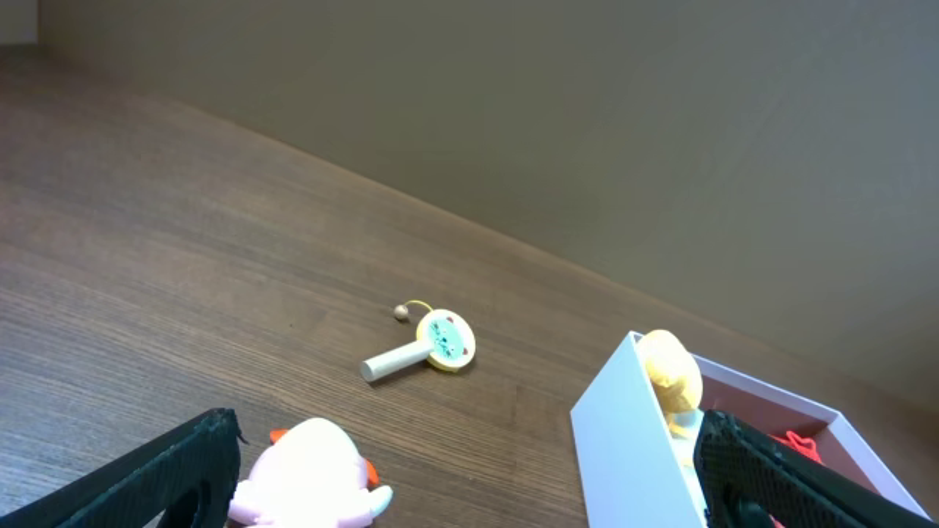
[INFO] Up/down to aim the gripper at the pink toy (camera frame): Down
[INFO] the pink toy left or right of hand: Left
